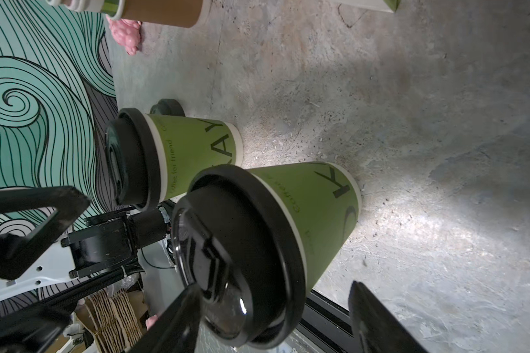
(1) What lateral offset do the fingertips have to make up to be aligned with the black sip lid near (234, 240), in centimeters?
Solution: left by 1.5 cm
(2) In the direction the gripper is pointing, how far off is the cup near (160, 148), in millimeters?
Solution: 108 mm
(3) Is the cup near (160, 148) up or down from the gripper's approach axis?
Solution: up
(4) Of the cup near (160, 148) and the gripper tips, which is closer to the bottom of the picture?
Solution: the gripper tips
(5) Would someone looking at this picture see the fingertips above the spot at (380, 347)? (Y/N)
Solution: Y
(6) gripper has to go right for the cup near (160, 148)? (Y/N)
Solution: N
